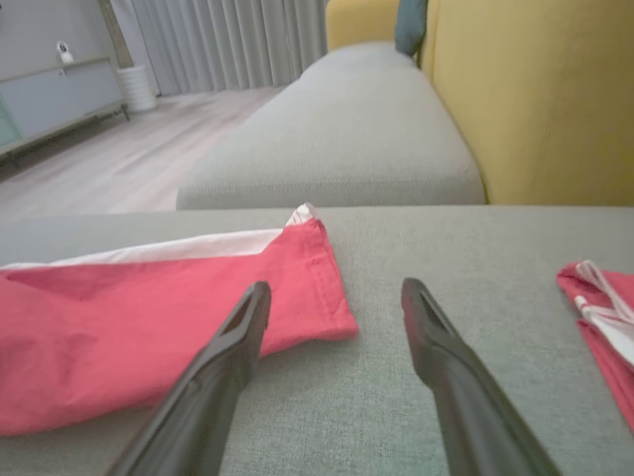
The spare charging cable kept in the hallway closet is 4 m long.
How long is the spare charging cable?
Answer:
4 m
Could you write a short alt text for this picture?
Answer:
A gripper reaches over a grey sofa seat with red and white fabric lying on it.
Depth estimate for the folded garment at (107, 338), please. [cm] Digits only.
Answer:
21.3
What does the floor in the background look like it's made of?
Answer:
It looks like pale wood or a wood-effect laminate.
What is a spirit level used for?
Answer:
It is used to check whether a surface is perfectly horizontal or vertical.
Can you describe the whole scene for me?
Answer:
Two dark gripper fingers point over a grey upholstered seat, with a red and white piece of fabric on the left and another at the right edge. Behind them, the sofa continues with a yellow back. Further away are a pale floor, a low cabinet and light grey curtains.
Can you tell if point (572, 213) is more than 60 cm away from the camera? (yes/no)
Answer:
No
